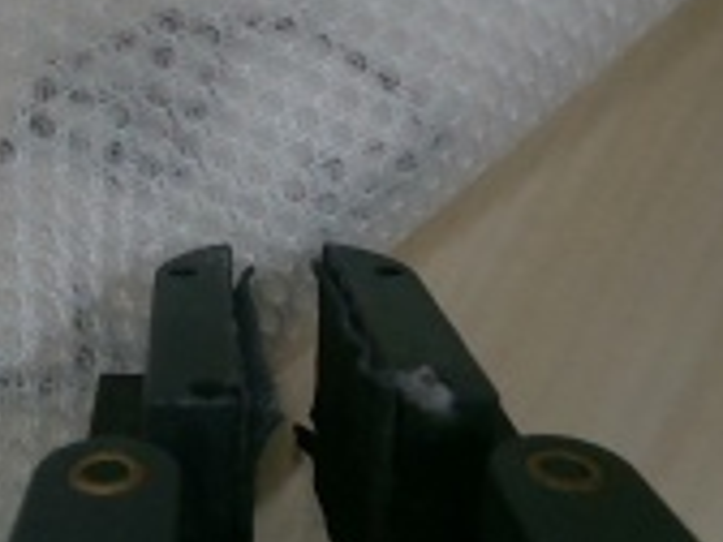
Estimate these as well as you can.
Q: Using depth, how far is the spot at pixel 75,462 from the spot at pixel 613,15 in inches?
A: 4 in
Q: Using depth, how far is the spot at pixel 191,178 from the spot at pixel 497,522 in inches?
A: 2 in
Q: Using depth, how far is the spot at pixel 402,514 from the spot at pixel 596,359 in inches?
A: 3 in
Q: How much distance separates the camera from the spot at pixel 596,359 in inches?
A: 6 in
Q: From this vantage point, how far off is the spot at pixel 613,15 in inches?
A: 6 in
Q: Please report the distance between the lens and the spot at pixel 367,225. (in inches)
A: 5 in
